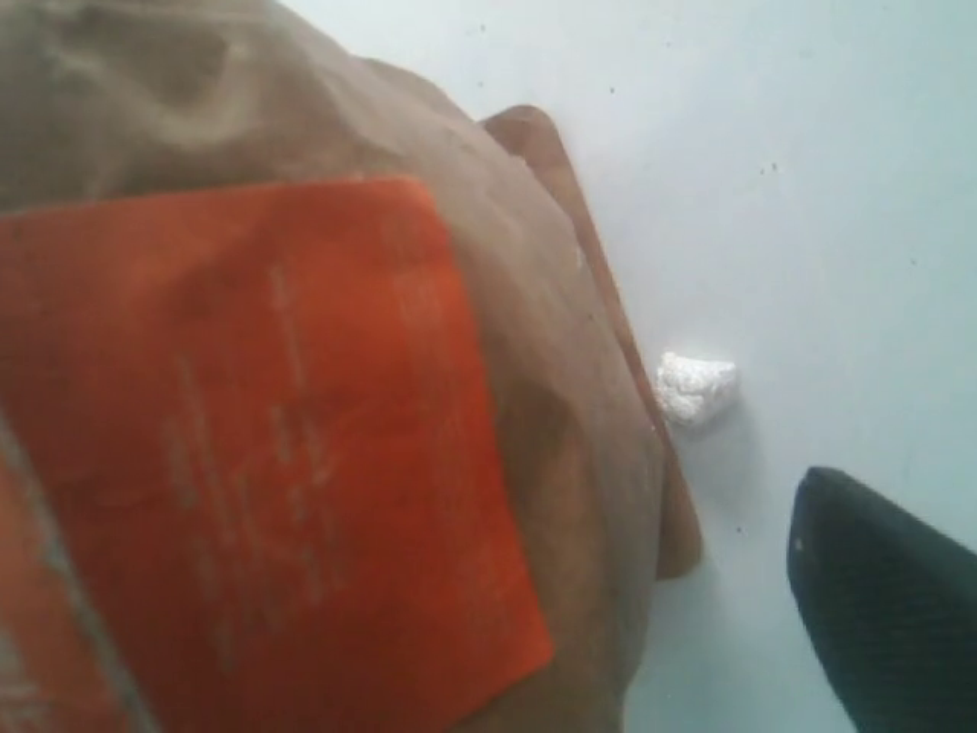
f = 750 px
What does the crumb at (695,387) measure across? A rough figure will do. 2cm
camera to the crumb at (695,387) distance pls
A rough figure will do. 18cm
